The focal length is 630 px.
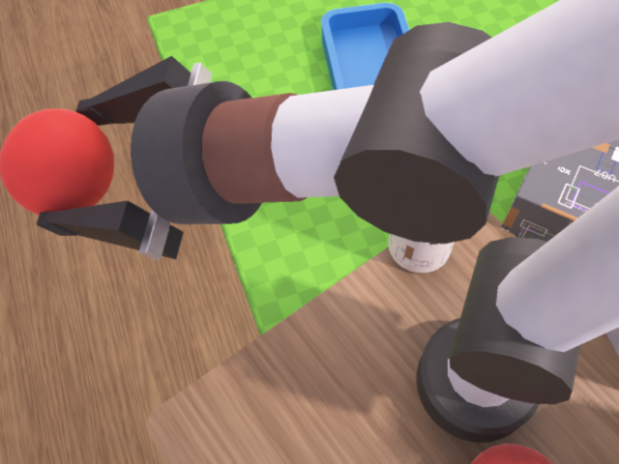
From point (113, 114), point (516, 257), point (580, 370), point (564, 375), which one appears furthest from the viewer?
point (580, 370)

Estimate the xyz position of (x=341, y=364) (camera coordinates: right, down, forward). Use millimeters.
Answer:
(25, 104, 498)

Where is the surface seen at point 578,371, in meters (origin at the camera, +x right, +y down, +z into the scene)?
(0.209, 0.108, 0.492)

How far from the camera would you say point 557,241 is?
0.965ft

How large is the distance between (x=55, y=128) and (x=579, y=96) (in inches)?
12.11

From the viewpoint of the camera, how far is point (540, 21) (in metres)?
0.210

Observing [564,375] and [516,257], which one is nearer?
[564,375]

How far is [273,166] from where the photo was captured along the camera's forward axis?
1.000 feet

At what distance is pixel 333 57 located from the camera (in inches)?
24.51

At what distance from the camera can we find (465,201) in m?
0.256

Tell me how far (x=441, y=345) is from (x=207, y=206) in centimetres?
22.6

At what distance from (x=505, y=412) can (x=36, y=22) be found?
78.22 inches

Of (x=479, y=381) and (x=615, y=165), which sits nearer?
(x=479, y=381)

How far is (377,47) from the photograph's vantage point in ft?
2.158

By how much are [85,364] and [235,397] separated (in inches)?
42.39

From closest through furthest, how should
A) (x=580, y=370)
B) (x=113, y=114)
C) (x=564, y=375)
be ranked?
(x=564, y=375), (x=113, y=114), (x=580, y=370)

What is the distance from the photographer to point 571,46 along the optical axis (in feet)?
0.636

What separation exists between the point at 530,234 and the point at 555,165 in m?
0.061

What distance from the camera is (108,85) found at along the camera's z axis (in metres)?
1.850

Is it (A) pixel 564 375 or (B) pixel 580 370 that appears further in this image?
(B) pixel 580 370

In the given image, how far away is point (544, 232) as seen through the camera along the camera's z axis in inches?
20.73

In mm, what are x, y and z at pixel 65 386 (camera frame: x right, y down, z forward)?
(-548, 346, 1425)

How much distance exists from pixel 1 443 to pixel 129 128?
0.864 m
